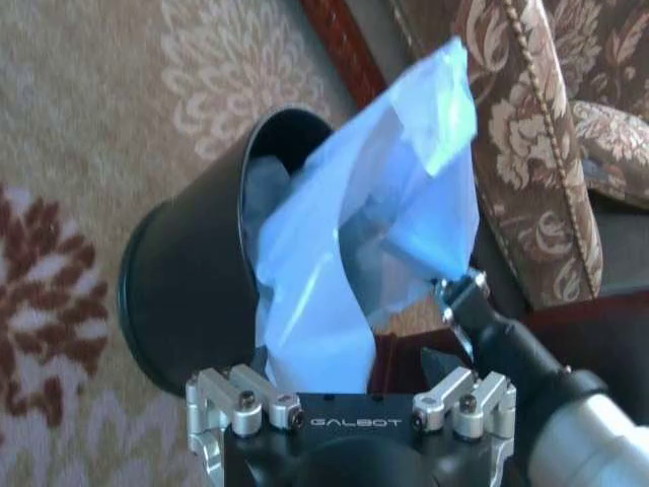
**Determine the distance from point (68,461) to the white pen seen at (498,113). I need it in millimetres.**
This photo doesn't show any white pen.

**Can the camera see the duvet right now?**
no

**whats closer to the camera point (102,219) or point (565,215)**
Between point (565,215) and point (102,219), the nearer to the camera turns out to be point (102,219).

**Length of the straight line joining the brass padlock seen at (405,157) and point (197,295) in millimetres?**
The camera can't see the brass padlock from here.

